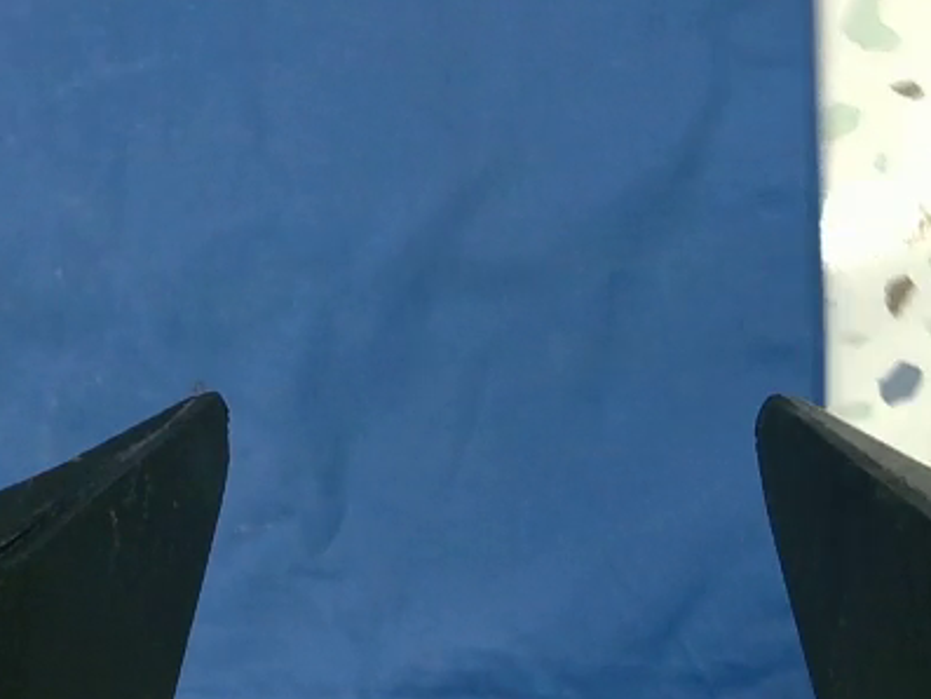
1. How far away from the fingertips is the blue cloth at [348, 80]?
a) 60 centimeters
b) 28 centimeters
c) 41 centimeters
d) 19 centimeters
d
